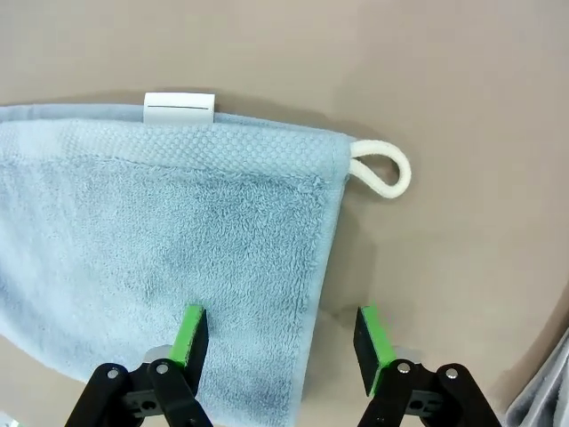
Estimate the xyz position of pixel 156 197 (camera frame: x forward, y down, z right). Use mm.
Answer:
(133, -10, -57)

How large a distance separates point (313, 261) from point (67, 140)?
0.128m

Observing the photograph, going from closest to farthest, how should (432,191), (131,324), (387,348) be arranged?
(387,348), (432,191), (131,324)

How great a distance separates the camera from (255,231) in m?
0.135

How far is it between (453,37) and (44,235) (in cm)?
22.3

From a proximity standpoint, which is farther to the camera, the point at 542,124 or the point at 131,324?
the point at 131,324

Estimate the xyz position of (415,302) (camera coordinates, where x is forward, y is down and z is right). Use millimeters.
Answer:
(144, 39, 63)

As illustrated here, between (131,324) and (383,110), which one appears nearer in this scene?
(383,110)

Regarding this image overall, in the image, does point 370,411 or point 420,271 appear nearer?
point 370,411

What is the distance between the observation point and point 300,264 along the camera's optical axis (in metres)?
0.137

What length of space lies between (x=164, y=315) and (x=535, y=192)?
0.196 m

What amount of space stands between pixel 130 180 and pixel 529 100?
0.594 feet

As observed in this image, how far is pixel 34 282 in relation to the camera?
159mm

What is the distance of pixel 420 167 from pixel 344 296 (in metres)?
0.067

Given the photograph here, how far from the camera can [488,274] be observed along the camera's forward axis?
137mm

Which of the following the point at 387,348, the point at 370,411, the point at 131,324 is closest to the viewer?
the point at 370,411

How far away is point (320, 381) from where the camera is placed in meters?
0.167

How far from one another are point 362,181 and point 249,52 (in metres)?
0.068

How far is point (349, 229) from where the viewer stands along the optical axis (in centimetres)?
13.3

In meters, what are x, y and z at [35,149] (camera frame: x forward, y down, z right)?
(0.126, -0.037, -0.128)

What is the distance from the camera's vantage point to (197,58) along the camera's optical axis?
4.41 inches

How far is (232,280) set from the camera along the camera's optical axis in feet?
0.472

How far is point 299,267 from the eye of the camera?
137 millimetres
